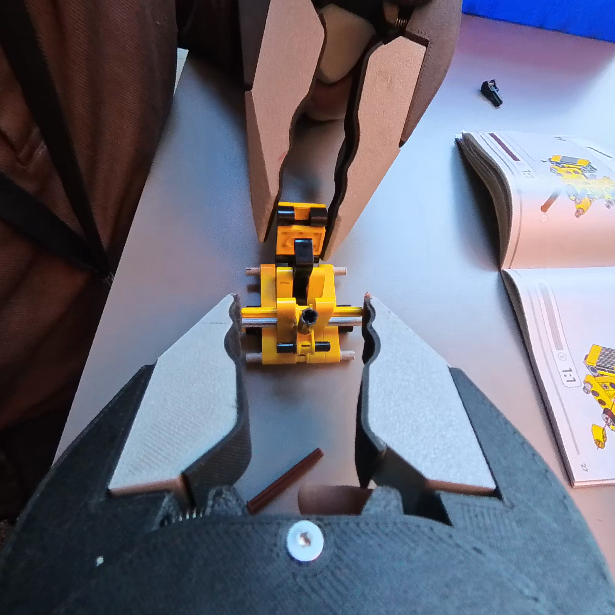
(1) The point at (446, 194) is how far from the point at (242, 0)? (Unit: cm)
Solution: roughly 15.7 cm
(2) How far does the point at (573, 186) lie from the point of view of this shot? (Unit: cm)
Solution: roughly 19.5 cm
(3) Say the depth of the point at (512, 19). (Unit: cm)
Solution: roughly 31.5 cm
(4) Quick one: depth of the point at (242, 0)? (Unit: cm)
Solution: roughly 13.2 cm
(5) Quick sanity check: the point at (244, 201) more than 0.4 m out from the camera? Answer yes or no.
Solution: no
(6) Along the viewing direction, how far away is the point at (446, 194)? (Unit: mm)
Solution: roughly 221 mm
